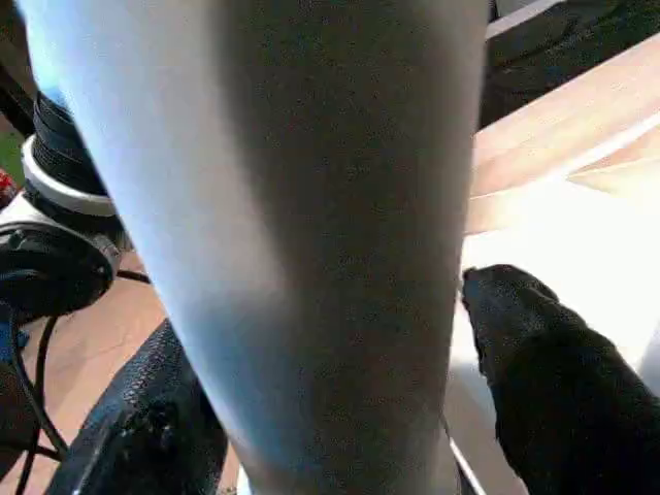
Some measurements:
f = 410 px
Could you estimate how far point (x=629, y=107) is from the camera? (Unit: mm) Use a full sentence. Point (x=629, y=107) has a depth from the camera of 391 millimeters.
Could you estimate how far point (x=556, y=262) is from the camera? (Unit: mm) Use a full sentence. Point (x=556, y=262) has a depth from the camera of 276 millimeters.
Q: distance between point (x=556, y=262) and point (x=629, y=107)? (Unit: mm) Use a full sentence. The real-world distance between point (x=556, y=262) and point (x=629, y=107) is approximately 235 millimeters.
